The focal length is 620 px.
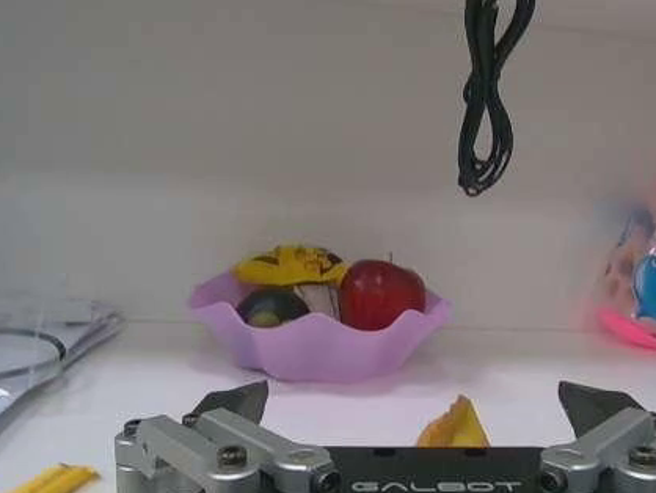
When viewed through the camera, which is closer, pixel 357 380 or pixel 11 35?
pixel 357 380

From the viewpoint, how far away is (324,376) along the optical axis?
1.528ft

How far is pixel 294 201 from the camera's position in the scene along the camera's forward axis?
0.63 m

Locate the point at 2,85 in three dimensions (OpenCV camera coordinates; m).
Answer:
(-0.300, -0.149, 0.598)

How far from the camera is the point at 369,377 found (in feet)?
1.57

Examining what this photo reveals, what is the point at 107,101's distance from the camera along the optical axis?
0.60m

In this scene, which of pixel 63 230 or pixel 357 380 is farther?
pixel 63 230

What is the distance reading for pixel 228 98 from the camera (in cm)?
61.0

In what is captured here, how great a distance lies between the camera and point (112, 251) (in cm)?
62.4

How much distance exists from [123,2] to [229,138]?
157 mm

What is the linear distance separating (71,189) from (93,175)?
0.081 feet

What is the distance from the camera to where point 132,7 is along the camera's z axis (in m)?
0.59

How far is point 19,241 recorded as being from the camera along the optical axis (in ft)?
2.02

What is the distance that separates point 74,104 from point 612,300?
58.5 centimetres

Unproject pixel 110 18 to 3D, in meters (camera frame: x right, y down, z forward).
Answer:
(-0.202, -0.214, 0.595)

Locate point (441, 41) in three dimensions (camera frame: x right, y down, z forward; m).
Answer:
(0.116, -0.208, 0.616)

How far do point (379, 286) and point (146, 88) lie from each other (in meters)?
0.30

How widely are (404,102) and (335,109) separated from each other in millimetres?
70

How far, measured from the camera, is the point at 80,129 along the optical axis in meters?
0.61

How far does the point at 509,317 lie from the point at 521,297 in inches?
1.04

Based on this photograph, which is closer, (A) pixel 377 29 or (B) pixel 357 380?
(B) pixel 357 380
